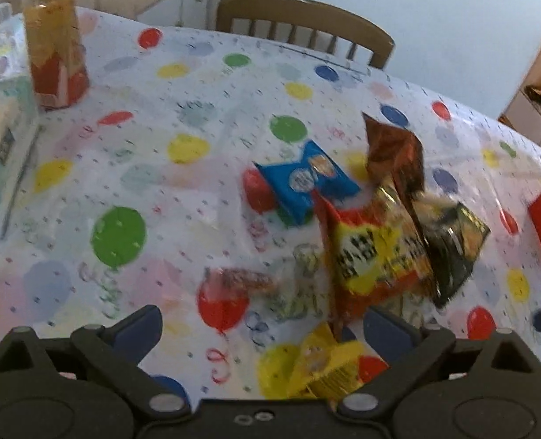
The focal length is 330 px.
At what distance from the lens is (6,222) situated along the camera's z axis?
20.9cm

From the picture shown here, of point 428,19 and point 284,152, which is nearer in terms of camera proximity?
point 284,152

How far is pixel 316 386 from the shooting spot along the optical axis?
0.554 ft

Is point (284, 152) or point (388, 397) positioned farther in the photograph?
point (284, 152)

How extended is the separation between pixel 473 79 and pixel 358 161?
112.5 centimetres

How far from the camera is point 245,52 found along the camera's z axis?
18.25 inches

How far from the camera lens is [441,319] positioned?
9.44 inches

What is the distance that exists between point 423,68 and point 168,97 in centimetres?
109.2

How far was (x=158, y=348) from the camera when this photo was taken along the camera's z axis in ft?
0.617

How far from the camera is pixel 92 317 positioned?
191mm

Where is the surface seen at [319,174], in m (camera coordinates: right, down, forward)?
(0.040, -0.037, 0.265)

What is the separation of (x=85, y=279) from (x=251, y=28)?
0.751 meters

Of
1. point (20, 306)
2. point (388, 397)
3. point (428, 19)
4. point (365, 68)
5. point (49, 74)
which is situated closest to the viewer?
point (388, 397)

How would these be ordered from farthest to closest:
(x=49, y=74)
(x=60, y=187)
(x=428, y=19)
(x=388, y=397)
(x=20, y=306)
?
(x=428, y=19)
(x=49, y=74)
(x=60, y=187)
(x=20, y=306)
(x=388, y=397)

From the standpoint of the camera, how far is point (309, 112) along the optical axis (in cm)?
38.7

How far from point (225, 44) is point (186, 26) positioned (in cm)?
46.6

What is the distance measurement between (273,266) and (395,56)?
3.723 ft

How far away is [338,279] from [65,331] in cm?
18.6

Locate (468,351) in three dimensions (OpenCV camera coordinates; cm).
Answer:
(5.7, 3.7, 7.6)

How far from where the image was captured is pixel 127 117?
1.043 feet

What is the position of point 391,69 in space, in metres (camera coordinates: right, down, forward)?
(0.459, -0.573, 1.100)

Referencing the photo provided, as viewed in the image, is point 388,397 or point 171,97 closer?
point 388,397

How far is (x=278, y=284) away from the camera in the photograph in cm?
23.5
